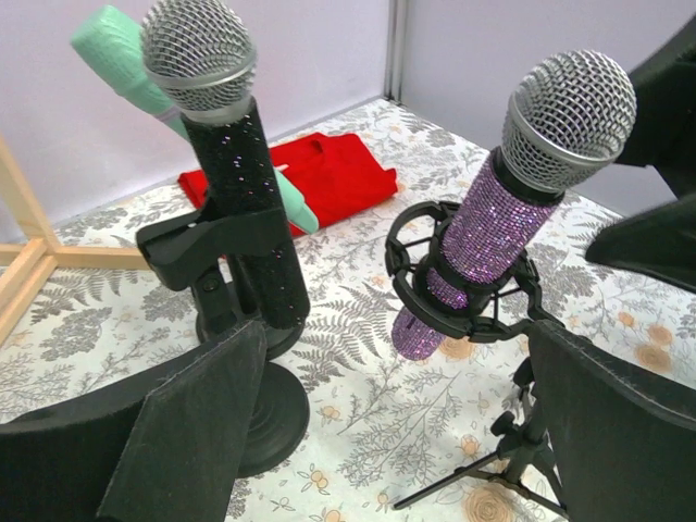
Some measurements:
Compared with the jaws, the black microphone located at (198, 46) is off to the left.
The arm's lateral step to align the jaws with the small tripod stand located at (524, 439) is 0.086 metres to the right.
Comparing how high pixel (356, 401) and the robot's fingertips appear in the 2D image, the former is lower.
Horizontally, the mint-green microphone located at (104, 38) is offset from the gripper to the left.
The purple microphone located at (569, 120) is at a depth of 0.179 metres.
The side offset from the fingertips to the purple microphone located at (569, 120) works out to 0.064 metres to the right.
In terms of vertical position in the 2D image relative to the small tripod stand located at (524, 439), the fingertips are further up.
